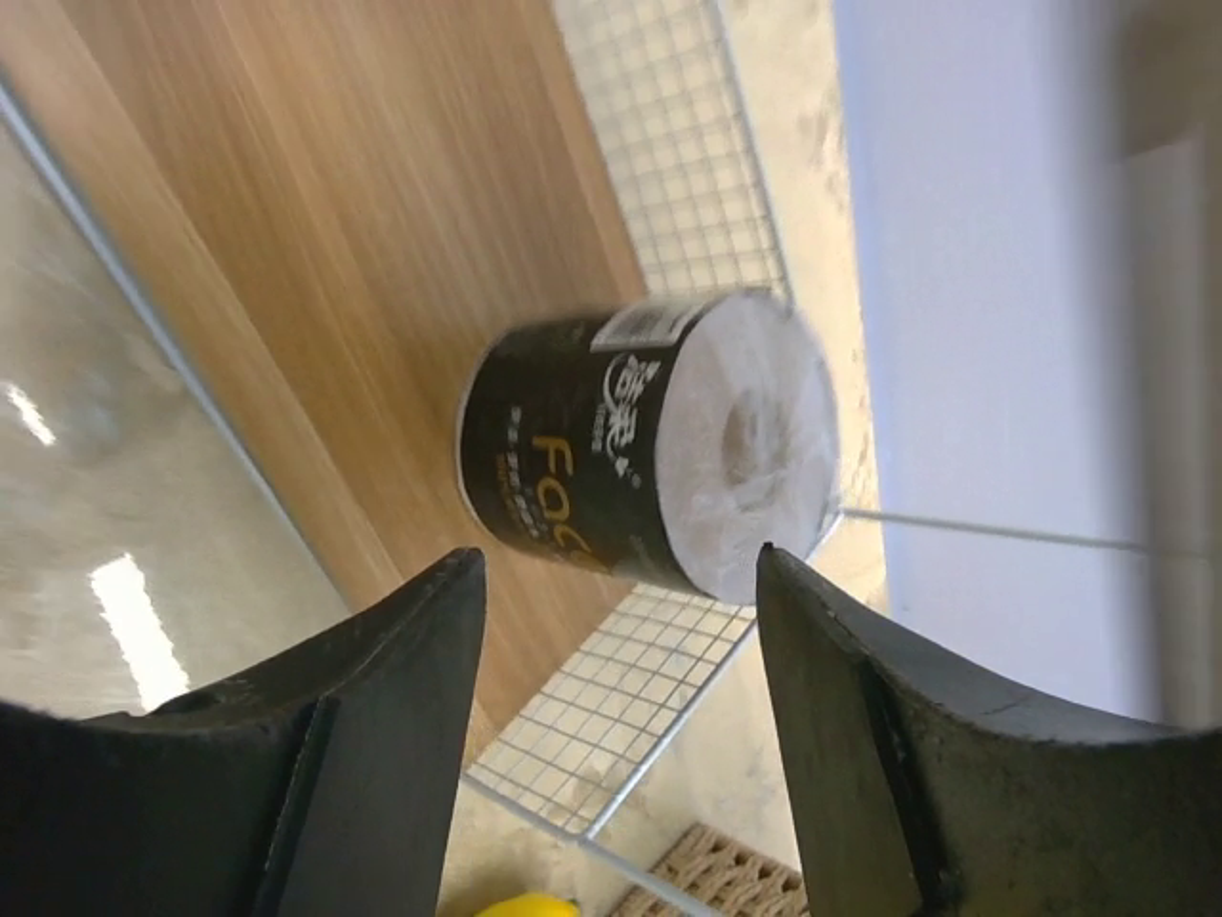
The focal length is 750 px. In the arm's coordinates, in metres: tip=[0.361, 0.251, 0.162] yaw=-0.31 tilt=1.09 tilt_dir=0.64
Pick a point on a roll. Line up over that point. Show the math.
Roll: pixel (646, 440)
Where the gripper would land: (307, 507)
Error right in the picture ≈ 0.051 m
Error up in the picture ≈ 0.022 m
Picture right, in the arm's axes = (cos(yaw), sin(yaw)) = (cos(-0.31), sin(-0.31)) = (0.952, -0.305)
Picture up, in the arm's axes = (-sin(yaw), cos(yaw)) = (0.305, 0.952)
Move = error right × picture right + error up × picture up = 0.051 × (0.952, -0.305) + 0.022 × (0.305, 0.952) = (0.055, 0.005) m
Goal = tip + move = (0.361, 0.251) + (0.055, 0.005) = (0.416, 0.256) m
Length of the move = √(0.055² + 0.005²) = 0.055 m
Lined up before moving (within 0.02 m)? 0.055 ≥ 0.02, so no
